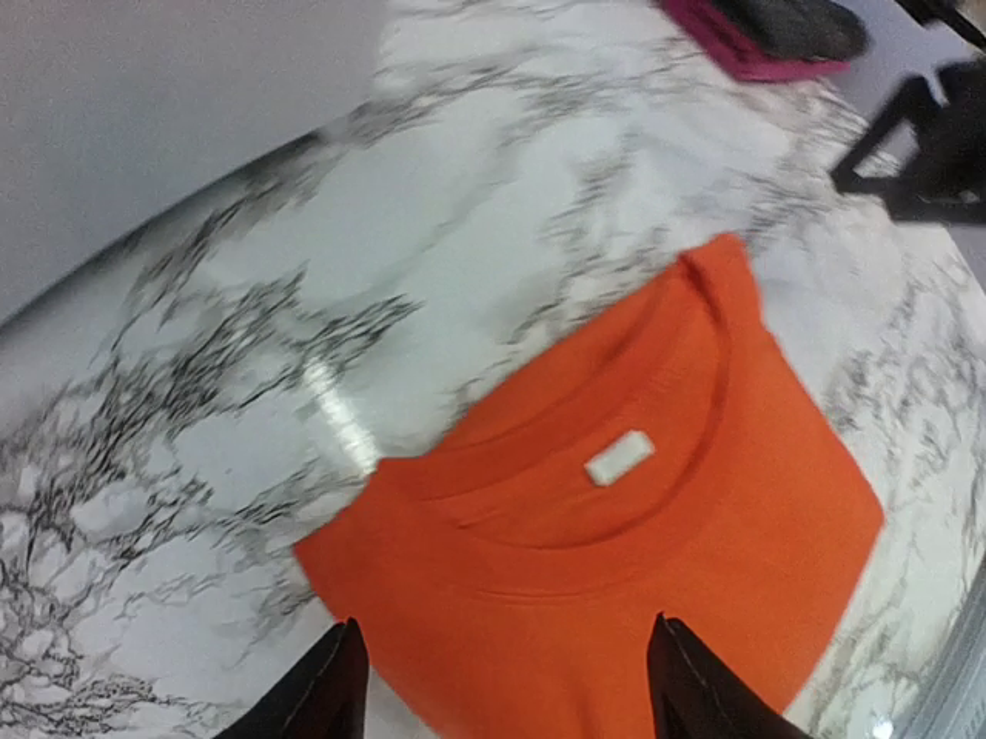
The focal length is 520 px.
<question>How far across, left or right, is the tiny white tag at 620,458 from the jaws?</question>
<answer>47 millimetres to the right</answer>
<question>How far ahead of the fingertips, along the approach axis, is the tiny white tag at 620,458?</question>
<answer>113 millimetres</answer>
